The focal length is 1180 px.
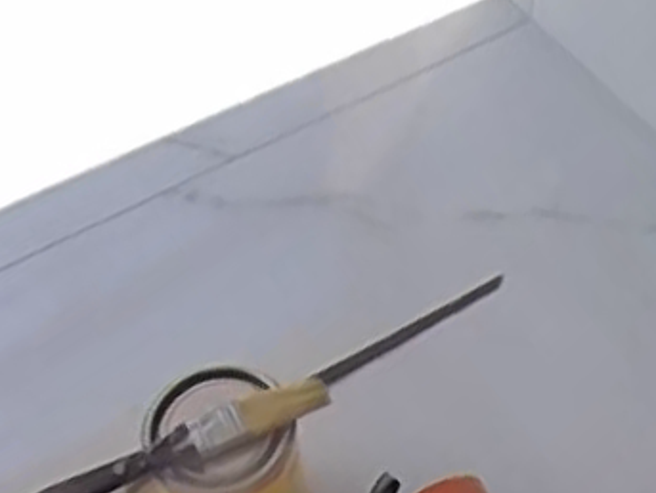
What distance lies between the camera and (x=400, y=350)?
0.806 m

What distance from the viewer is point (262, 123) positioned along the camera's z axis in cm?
95.2

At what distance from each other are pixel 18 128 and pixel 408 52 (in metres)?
0.514

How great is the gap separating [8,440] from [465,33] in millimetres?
485

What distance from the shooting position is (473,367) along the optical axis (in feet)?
2.676

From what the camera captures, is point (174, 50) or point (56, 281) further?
point (174, 50)

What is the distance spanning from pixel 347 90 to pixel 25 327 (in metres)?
0.315

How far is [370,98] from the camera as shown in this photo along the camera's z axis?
97.7 centimetres

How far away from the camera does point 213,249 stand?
890 millimetres

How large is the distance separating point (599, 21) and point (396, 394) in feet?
1.261

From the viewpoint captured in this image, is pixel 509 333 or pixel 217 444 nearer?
pixel 217 444

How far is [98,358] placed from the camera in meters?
0.864

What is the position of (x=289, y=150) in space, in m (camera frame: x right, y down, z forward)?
(-0.030, -0.077, 0.963)

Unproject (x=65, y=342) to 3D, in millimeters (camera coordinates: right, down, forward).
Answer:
(-190, 71, 870)

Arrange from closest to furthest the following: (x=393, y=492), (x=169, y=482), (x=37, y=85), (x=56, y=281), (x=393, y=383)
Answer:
(x=169, y=482) < (x=393, y=492) < (x=393, y=383) < (x=56, y=281) < (x=37, y=85)

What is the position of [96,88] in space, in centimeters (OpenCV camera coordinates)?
(-24.9, -16.9, 131.3)

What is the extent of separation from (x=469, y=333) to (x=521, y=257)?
2.65 inches

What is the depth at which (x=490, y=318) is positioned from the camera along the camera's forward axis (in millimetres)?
822

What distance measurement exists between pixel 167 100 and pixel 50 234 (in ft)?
1.571

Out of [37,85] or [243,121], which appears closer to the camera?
[243,121]

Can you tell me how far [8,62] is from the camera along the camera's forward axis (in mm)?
1289

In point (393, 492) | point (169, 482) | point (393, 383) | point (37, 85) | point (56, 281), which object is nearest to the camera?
point (169, 482)

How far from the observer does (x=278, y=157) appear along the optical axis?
0.961 m
